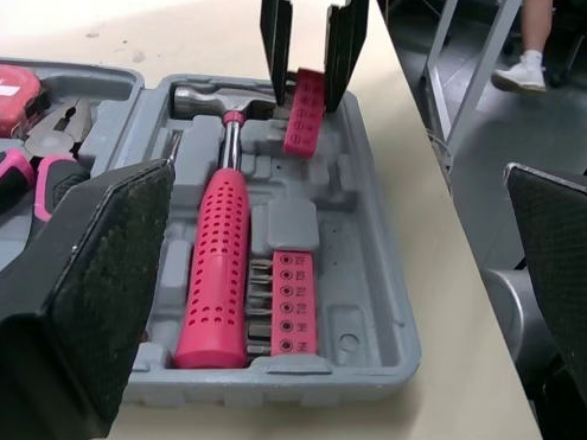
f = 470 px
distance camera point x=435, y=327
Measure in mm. 178 mm
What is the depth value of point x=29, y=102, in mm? 247 mm
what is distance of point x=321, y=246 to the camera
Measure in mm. 200 mm
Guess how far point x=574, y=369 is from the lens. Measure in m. 0.075 m
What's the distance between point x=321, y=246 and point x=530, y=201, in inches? 4.6 in
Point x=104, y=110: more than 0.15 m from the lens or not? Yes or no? yes
